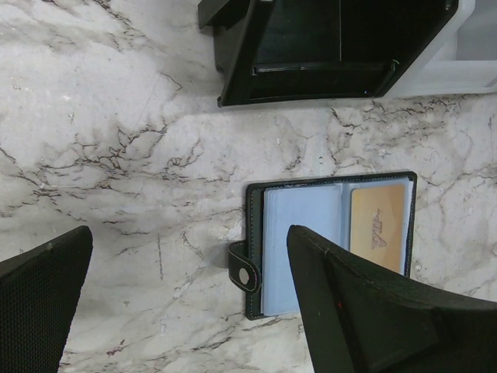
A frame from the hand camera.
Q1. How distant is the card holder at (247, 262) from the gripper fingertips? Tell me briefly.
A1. About 2.8 inches from the card holder at (247, 262).

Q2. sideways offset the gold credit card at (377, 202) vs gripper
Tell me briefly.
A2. Around 5.7 inches right.

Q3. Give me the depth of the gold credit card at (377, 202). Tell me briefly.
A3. Roughly 10.5 inches from the viewpoint.

